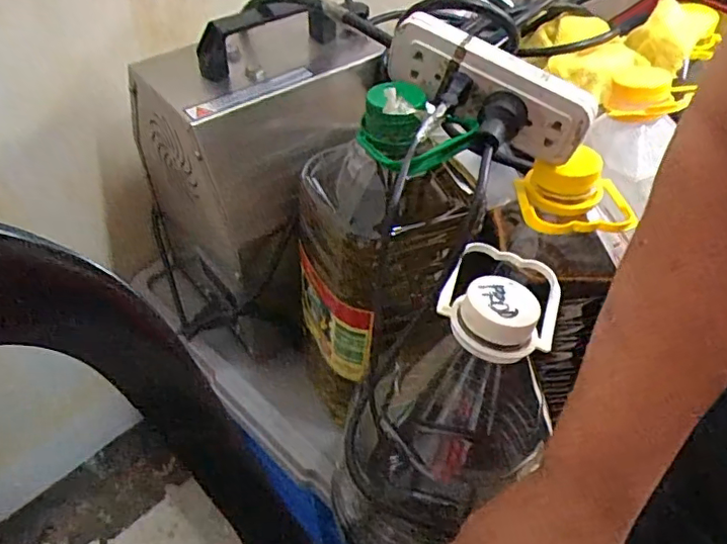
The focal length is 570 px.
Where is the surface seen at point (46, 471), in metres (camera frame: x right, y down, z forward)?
(-0.467, 0.294, 0.840)

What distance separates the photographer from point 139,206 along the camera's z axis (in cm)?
64.7

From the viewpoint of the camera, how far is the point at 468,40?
408 millimetres

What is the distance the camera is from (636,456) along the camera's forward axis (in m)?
0.323

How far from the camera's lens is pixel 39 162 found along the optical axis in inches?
22.32

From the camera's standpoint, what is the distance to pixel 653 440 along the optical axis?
1.055 ft

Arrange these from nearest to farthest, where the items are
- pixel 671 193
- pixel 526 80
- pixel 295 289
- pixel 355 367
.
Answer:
pixel 671 193, pixel 526 80, pixel 355 367, pixel 295 289

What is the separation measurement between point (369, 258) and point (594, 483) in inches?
8.33

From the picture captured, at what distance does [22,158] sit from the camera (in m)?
0.556

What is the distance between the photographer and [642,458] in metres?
0.323

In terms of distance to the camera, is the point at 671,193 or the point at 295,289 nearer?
the point at 671,193

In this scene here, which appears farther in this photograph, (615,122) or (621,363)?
(615,122)

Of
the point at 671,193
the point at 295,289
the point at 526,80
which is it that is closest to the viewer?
the point at 671,193

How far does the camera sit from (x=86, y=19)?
52.0 centimetres

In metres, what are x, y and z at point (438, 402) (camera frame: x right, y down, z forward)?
(0.054, 0.093, 0.405)

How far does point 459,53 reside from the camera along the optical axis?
1.335 ft

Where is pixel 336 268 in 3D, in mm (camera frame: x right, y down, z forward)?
(-21, -3, 449)

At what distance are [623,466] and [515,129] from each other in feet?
0.755

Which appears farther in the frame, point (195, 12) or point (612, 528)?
point (195, 12)

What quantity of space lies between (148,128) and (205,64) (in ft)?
0.325

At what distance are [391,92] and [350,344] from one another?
233mm

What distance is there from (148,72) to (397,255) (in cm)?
26.6

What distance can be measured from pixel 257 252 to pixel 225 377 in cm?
16.6
